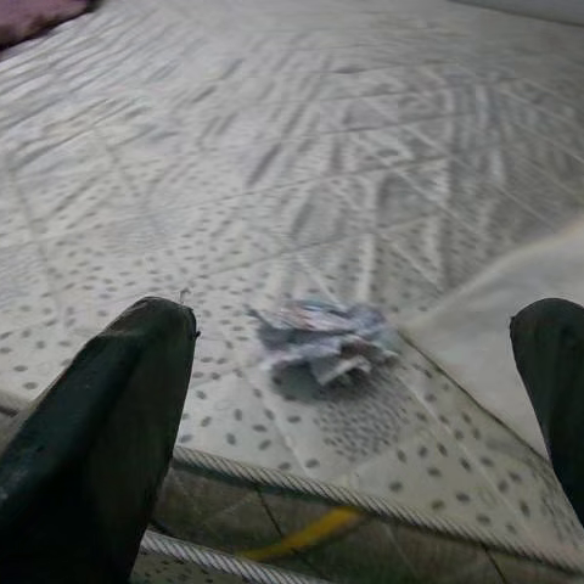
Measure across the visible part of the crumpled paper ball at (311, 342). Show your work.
True size ≈ 9.4 cm
Edges: (264, 352), (389, 326)
Apparent size = √((389 - 264)² + (352 - 326)²) = 128 px
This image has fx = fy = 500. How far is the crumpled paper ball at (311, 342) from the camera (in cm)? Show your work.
Depth = focal length × true size / apparent size = 500 × 9.4 / 128 = 36.7 cm
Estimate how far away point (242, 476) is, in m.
0.297
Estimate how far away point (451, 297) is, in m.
0.358
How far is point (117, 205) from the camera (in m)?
0.467
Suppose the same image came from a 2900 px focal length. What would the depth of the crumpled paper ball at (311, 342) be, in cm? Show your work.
Depth = focal length × true size / apparent size = 2900 × 9.4 / 128 = 213.0 cm
